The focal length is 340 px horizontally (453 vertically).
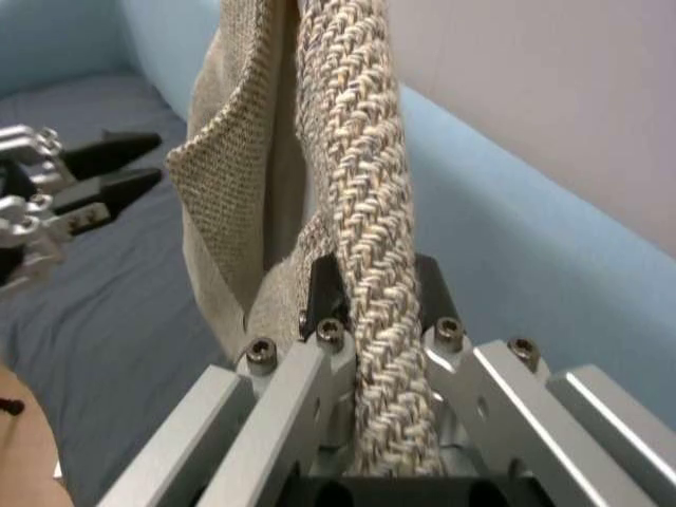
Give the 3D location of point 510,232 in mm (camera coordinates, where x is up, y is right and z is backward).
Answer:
(25, 287, -557)

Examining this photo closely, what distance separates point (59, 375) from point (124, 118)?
0.760 m

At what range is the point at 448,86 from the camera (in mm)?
657

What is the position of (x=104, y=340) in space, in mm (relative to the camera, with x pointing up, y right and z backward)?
(-140, -494, -729)

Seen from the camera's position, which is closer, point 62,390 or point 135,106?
point 62,390

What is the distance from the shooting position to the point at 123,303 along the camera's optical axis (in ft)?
2.545

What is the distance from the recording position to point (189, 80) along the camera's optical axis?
1143 mm

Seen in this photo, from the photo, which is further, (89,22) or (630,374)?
(89,22)

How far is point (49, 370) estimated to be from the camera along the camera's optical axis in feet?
2.342

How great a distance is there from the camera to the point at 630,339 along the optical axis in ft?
1.547

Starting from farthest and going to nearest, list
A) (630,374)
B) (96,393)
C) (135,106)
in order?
(135,106) > (96,393) > (630,374)

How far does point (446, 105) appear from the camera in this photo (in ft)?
2.225

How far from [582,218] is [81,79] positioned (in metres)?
1.631

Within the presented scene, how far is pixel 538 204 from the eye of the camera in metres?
0.555

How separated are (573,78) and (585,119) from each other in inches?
2.11

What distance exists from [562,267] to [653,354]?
13.3 cm

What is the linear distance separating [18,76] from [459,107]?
1481mm

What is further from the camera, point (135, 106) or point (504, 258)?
point (135, 106)

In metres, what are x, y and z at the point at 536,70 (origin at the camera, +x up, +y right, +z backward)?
(0.222, 0.326, -0.551)

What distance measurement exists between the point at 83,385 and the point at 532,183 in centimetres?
89.9

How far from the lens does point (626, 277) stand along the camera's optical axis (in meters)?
0.483

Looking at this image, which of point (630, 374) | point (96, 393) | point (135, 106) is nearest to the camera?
point (630, 374)

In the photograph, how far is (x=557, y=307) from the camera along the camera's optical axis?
52.7 centimetres
